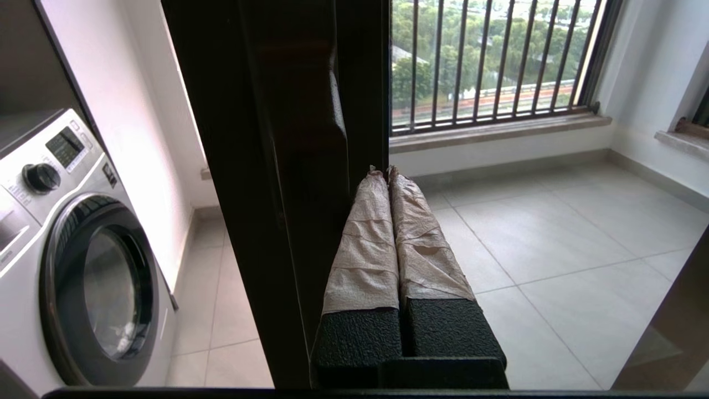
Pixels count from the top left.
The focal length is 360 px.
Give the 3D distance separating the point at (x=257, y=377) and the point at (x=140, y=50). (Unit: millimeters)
Approximately 1253 millimeters.

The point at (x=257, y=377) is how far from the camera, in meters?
Approximately 1.13 meters.

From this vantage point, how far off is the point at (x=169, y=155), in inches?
Approximately 61 inches.

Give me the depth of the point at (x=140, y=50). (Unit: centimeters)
Approximately 135 centimeters.

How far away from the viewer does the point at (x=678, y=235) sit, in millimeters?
Approximately 1645 millimeters.

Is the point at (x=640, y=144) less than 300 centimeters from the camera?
Yes.

